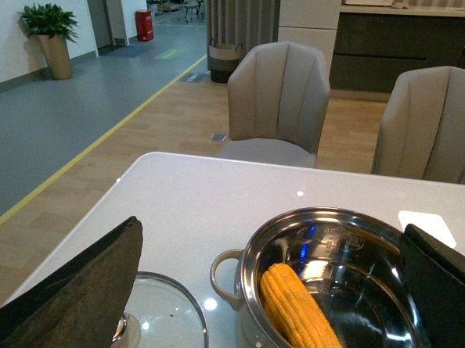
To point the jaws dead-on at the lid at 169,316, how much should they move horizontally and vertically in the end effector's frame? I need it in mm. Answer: The sideways and vertical offset from the gripper's axis to the lid at 169,316 is 112 mm to the left and 341 mm down.
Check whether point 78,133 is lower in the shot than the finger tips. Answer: No.
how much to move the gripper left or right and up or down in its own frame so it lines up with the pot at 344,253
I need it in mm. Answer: Go 136 mm to the right and 259 mm down.
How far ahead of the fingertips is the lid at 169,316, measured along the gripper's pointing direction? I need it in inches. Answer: Around 7.9 in to go.
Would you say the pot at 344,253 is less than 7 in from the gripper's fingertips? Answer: no
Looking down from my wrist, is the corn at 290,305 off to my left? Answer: no
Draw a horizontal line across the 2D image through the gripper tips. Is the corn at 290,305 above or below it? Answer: In the 2D image, the corn at 290,305 is below the gripper tips.
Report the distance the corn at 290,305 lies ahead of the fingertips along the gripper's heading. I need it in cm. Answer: About 14.7 cm.
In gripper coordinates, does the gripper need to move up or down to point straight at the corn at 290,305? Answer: It's down in the gripper's frame.
